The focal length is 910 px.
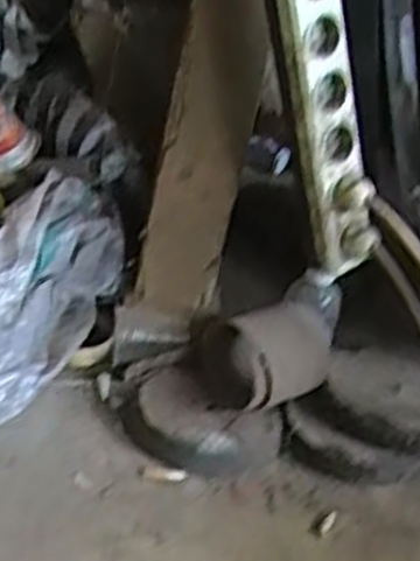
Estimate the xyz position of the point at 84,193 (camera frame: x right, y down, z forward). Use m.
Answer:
(-0.145, -0.100, 1.042)

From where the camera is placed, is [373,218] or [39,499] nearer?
[39,499]

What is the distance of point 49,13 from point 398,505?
2.378 feet

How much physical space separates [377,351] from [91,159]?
0.416 meters

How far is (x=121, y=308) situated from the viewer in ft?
3.512

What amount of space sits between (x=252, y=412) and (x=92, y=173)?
326 millimetres

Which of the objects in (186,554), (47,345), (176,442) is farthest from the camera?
(47,345)

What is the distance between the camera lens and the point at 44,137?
1.078 metres

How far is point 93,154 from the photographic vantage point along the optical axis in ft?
3.449

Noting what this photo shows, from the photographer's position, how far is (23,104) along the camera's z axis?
3.788 feet

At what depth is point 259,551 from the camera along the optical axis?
860mm

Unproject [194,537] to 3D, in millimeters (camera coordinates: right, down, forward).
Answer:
(-15, 241, 856)

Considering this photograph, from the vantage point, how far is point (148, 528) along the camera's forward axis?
2.796 ft

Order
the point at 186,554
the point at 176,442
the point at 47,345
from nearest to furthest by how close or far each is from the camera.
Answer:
1. the point at 186,554
2. the point at 176,442
3. the point at 47,345

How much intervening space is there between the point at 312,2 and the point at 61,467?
0.504 meters

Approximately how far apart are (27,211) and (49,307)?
0.152 meters

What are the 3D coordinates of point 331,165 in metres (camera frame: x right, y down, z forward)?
(0.117, -0.112, 0.913)

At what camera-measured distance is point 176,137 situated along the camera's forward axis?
3.274 feet

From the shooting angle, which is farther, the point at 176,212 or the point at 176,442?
the point at 176,212

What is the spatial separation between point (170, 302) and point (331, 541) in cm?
32.8

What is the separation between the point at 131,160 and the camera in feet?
3.494

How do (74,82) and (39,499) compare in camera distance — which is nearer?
(39,499)

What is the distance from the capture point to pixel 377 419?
3.260ft
